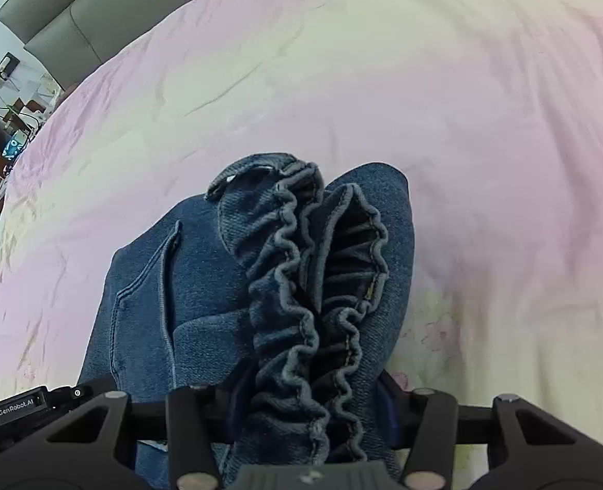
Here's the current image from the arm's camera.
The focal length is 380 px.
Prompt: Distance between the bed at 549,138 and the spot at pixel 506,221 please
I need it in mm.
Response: Approximately 88 mm

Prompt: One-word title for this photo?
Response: Denim

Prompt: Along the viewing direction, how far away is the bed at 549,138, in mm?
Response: Approximately 269 mm

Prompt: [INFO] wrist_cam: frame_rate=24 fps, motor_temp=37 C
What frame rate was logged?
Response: The logged frame rate was 24 fps.

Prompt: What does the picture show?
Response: A black gripper is at a folded blue denim garment with wavy edges, lying on a pale pink and yellow sheet.

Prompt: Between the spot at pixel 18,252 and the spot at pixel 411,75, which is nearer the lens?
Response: The spot at pixel 411,75

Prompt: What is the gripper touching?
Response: A folded blue denim garment

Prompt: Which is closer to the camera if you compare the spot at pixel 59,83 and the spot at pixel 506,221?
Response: The spot at pixel 506,221

